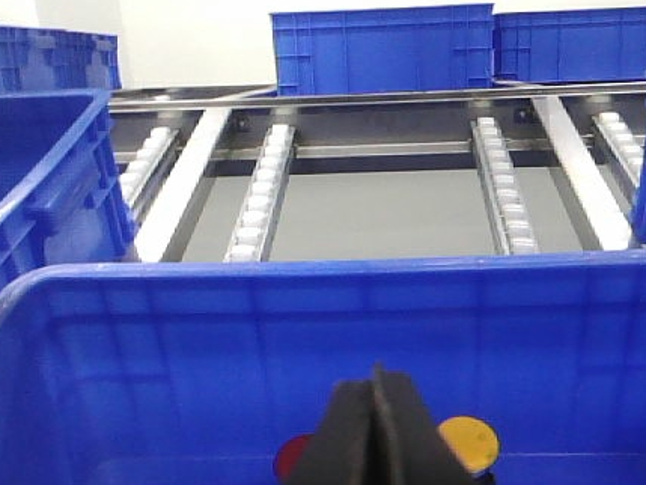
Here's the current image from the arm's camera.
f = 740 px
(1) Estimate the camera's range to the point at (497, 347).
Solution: The distance from the camera to the point at (497, 347) is 46.9 centimeters.
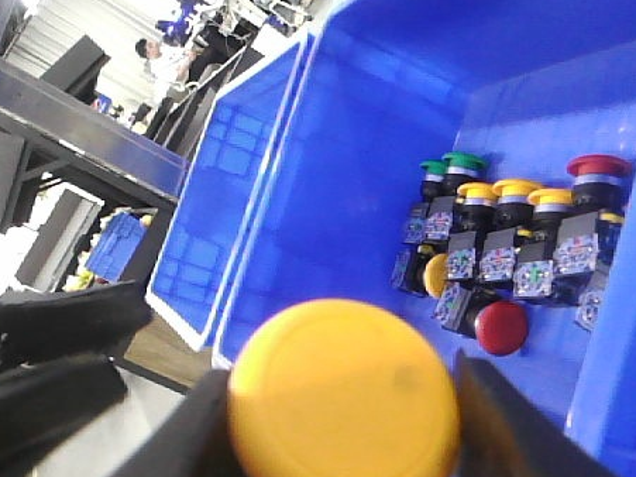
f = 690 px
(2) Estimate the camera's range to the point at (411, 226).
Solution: The distance from the camera to the point at (411, 226) is 62.3 centimeters.
